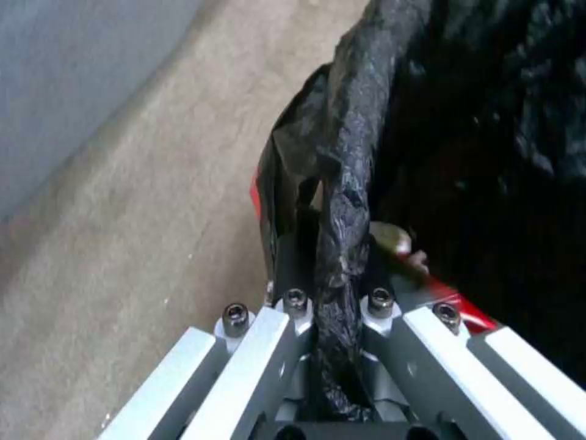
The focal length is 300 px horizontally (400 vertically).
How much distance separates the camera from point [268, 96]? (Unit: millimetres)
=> Estimated at 535 mm.
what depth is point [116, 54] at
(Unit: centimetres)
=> 37.0 cm from the camera.
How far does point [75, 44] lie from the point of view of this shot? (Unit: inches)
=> Roughly 12.0 in.
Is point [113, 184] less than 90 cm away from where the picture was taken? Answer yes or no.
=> yes
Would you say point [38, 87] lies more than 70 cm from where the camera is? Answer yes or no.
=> no
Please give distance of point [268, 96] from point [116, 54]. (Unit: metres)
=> About 0.243 m apart.
